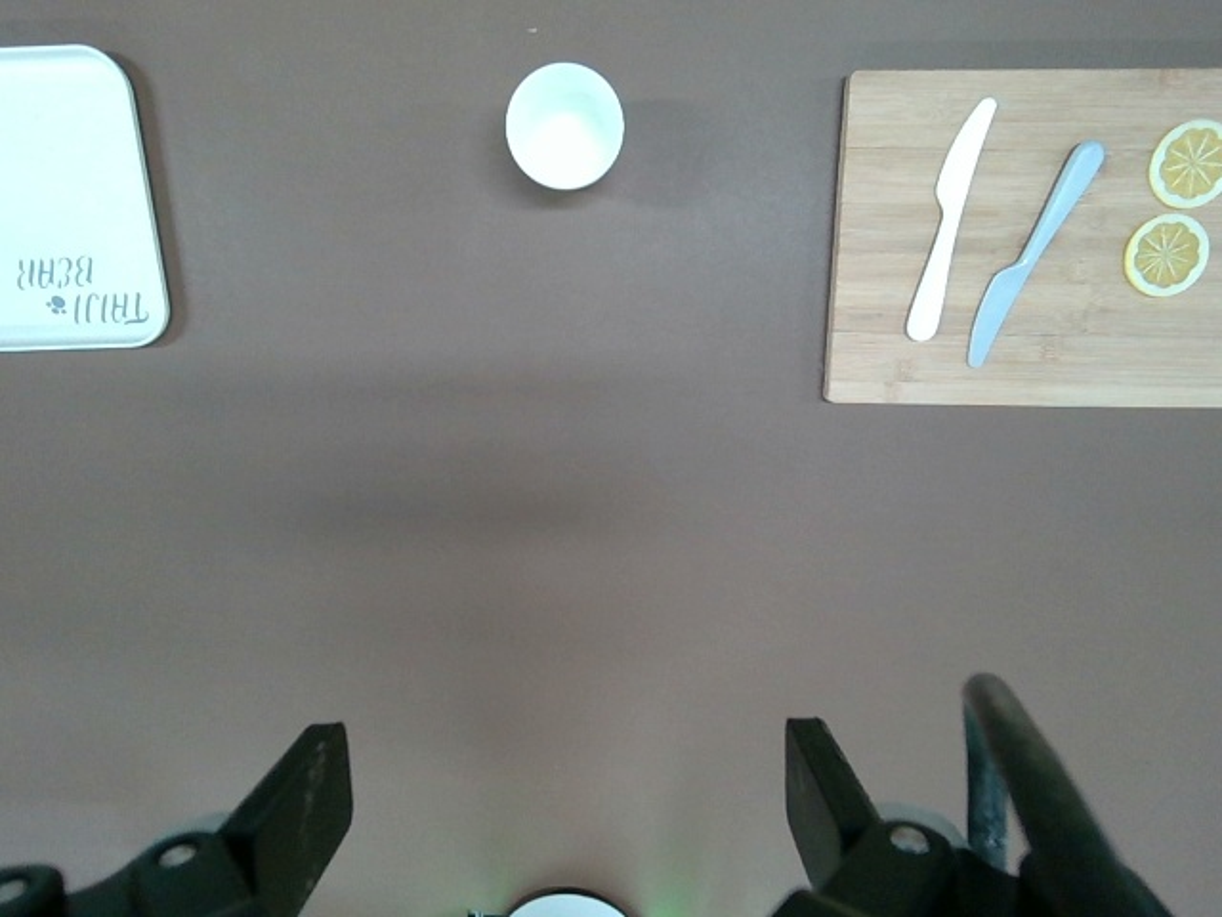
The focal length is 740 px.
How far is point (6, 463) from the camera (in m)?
0.627
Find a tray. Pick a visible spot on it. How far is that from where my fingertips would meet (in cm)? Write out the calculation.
Where the fingertips would meet: pixel (566, 730), depth ~ 16.4 cm
Tray: pixel (67, 174), depth ~ 56.8 cm
Forward = object depth - fingertip depth = 56.8 - 16.4 = 40.4 cm
Right of the fingertips ~ -41.4 cm
Down from the fingertips ~ -28.2 cm
Total distance = sqrt(forward**2 + right**2 + down**2) = sqrt(40.4**2 + (-41.4)**2 + (-28.2)**2) = 64.4 cm
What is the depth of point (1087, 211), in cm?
53.8
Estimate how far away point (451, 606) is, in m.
0.643
